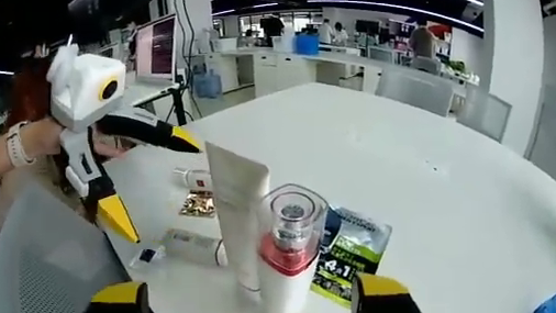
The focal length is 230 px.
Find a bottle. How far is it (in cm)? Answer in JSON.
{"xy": [291, 214], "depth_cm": 14.2}
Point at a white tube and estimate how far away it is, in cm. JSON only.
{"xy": [241, 179], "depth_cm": 15.7}
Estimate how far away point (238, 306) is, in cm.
24.0
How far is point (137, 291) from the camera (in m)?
0.088
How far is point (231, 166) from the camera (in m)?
0.158
